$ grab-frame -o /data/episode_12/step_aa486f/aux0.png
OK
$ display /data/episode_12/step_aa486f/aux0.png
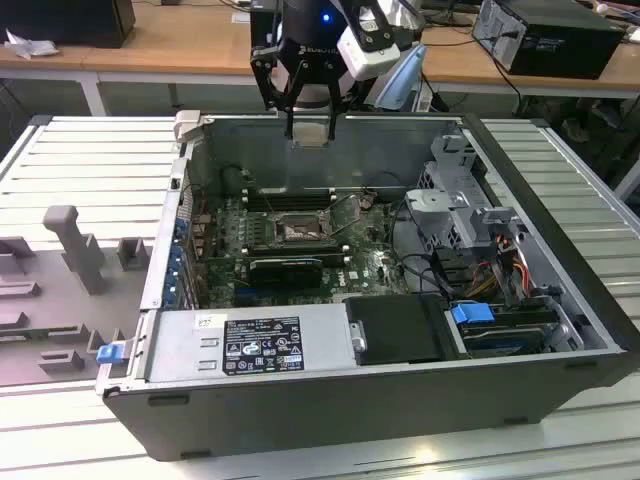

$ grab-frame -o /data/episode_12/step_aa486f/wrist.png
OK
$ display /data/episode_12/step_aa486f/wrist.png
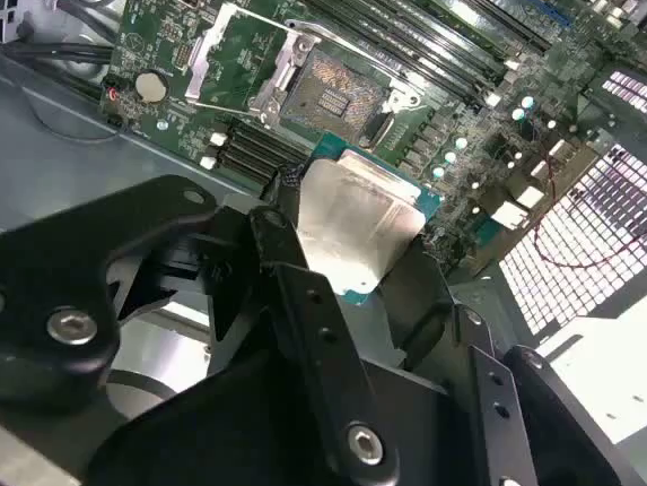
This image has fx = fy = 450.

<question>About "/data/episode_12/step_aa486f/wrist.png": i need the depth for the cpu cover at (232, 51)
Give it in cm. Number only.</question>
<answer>29.1</answer>
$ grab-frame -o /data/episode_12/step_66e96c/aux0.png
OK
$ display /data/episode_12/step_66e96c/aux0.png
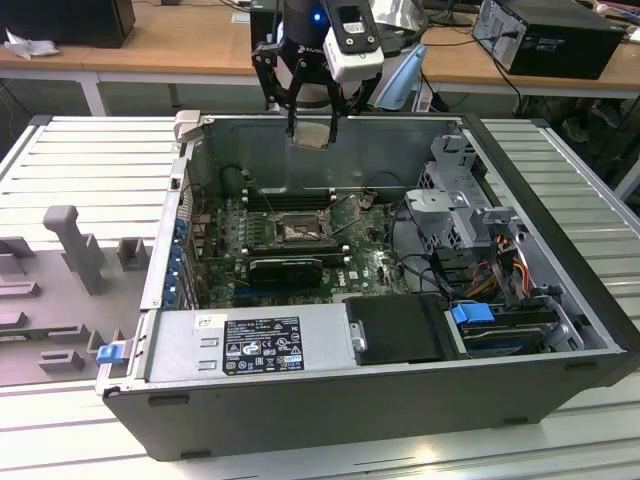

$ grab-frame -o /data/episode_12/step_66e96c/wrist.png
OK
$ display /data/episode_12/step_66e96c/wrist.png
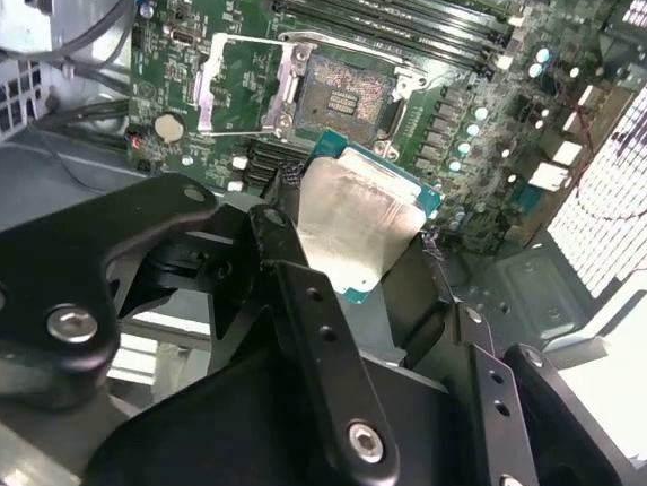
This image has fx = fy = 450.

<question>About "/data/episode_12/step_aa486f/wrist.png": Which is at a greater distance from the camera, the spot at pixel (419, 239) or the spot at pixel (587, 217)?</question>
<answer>spot at pixel (587, 217)</answer>
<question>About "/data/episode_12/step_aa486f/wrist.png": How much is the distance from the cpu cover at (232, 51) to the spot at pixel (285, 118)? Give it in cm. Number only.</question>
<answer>5.4</answer>
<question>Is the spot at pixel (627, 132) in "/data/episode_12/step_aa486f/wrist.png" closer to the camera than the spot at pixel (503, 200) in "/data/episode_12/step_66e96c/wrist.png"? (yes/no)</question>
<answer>yes</answer>
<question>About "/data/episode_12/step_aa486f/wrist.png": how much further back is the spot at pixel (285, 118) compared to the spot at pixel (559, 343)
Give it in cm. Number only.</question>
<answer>6.1</answer>
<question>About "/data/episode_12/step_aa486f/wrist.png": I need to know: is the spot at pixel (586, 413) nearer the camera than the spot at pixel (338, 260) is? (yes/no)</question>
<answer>yes</answer>
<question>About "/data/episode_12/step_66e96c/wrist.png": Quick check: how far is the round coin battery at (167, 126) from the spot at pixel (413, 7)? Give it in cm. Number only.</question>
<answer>18.1</answer>
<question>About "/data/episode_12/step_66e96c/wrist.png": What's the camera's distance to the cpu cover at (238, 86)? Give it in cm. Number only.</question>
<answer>30.4</answer>
